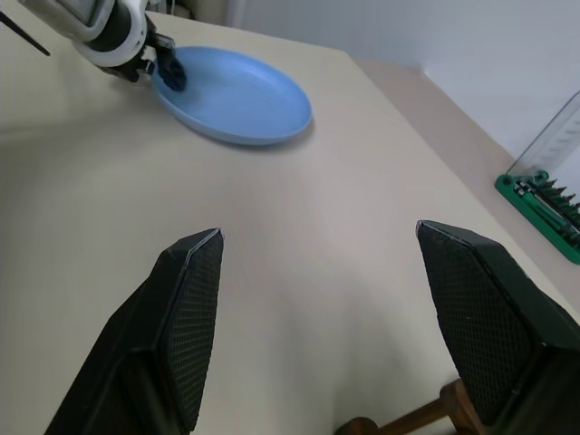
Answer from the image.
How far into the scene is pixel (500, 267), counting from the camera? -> About 7.0 cm
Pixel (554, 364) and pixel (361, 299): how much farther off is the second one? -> About 24.1 cm
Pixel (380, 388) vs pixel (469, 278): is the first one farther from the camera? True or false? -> True
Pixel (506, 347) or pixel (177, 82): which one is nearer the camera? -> Pixel (506, 347)
